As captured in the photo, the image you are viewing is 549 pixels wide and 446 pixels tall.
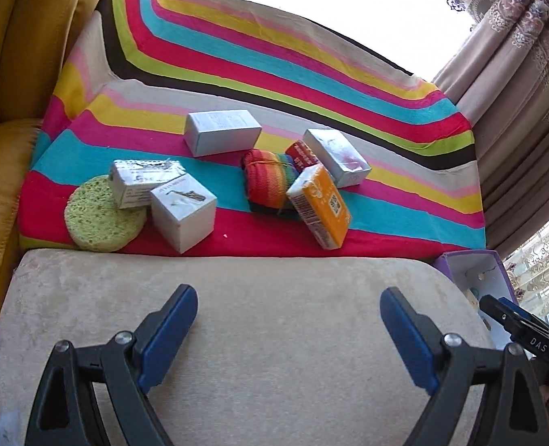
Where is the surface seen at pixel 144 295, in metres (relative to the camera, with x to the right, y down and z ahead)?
(-0.080, 0.044, 0.132)

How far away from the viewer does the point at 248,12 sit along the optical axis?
0.446 metres

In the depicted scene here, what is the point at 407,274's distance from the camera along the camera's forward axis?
0.784 ft

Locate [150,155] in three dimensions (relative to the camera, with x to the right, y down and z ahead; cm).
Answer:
(-14.0, -7.5, 24.9)

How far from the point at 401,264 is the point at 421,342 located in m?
0.206

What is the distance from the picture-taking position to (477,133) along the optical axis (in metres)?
0.499

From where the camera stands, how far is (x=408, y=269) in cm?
24.7

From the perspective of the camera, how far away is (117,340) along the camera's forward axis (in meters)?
0.069

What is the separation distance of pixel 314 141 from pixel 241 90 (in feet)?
0.650

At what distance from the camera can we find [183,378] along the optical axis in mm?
100

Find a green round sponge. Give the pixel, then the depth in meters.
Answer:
(102, 217), 0.170 meters

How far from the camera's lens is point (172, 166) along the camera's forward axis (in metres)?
0.214

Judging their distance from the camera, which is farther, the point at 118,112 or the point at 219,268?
the point at 118,112

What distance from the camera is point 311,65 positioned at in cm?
52.4

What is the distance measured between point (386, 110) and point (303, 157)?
0.467 meters

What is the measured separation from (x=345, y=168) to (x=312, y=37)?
472 millimetres

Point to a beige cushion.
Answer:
(270, 370)

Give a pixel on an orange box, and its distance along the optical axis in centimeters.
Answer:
[322, 209], 22.7 centimeters

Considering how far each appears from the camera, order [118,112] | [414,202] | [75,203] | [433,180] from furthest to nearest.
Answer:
[433,180] > [414,202] > [118,112] > [75,203]

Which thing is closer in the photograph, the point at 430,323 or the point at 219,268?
the point at 430,323

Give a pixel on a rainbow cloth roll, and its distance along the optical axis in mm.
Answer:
(272, 180), 241 mm

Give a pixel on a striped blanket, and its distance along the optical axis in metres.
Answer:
(221, 67), 0.428 metres

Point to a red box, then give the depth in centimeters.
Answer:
(304,154), 28.1 centimeters
